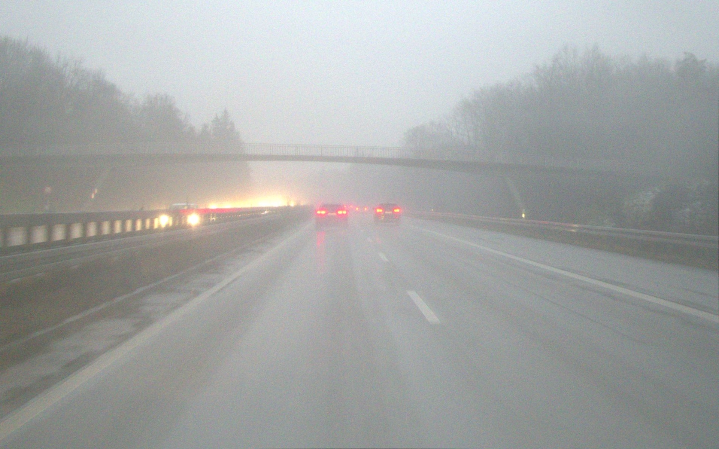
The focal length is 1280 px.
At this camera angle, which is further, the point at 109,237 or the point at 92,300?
the point at 109,237

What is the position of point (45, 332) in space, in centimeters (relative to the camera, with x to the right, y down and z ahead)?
(-321, 115, 1322)

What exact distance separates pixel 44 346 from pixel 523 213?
182 feet

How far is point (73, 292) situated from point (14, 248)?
139cm

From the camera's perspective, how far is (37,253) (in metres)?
18.6

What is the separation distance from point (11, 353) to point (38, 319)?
2662mm

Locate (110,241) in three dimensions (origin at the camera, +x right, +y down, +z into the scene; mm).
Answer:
(-4610, 394, 23972)

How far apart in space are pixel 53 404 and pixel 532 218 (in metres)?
58.5

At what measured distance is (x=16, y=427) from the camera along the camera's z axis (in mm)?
8705

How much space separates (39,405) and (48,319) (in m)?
5.57

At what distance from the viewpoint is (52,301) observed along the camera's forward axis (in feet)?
53.1

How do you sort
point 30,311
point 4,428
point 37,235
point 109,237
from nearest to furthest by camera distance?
point 4,428 → point 30,311 → point 37,235 → point 109,237

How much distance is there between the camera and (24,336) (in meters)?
13.0

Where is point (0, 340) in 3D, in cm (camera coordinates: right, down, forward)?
(-343, 115, 1234)

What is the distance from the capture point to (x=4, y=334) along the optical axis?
12.9m

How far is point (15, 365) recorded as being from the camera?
11.7 metres

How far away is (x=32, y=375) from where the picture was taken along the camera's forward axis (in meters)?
11.5

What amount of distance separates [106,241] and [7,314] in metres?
9.27

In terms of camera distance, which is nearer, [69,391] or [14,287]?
[69,391]

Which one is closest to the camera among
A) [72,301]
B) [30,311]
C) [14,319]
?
[14,319]

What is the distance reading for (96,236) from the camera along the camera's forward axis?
22570 mm

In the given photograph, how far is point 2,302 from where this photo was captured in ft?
53.0

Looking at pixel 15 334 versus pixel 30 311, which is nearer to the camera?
pixel 15 334
